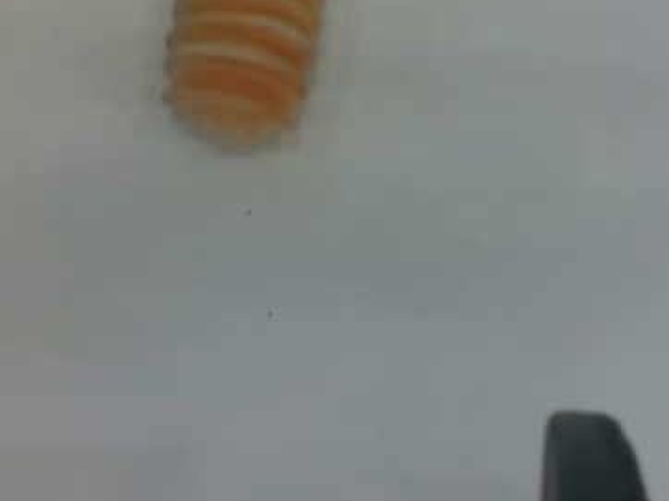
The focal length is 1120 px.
How far does the surface at (627, 172) lie from the point of view of this shot? Tell me briefly.
471 mm or so.

depth of the surface at (36, 8)
Tell me briefly.
502 mm, roughly.

Less than 400 mm between the lens and the surface at (318, 36)? True or false?
false

The surface at (623, 2) is how far from the camera? Tell me briefly.
506 mm, roughly.

Could you work out the distance between the surface at (627, 172) and the surface at (623, 2)? Tell me briefly.
Estimated: 87 mm.

